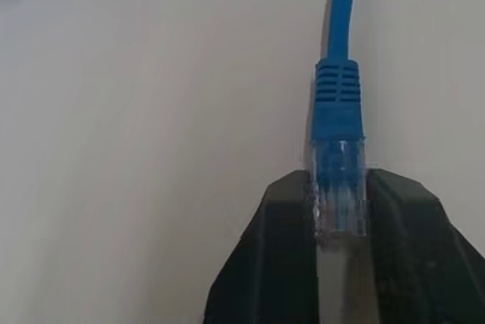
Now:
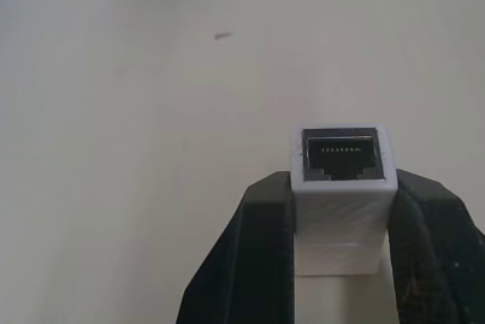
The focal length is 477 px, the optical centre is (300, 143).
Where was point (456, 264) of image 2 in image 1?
on the gripper
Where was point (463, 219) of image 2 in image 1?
on the gripper
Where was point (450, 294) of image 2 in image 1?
on the gripper
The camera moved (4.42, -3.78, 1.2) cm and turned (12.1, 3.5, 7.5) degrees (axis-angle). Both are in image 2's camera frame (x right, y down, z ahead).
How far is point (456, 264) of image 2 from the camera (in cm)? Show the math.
Same point in image 1: it moves with the camera, so can't triangulate
Depth: about 6.5 cm
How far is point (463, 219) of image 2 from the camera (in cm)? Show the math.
Same point in image 1: it moves with the camera, so can't triangulate
Depth: about 7.3 cm
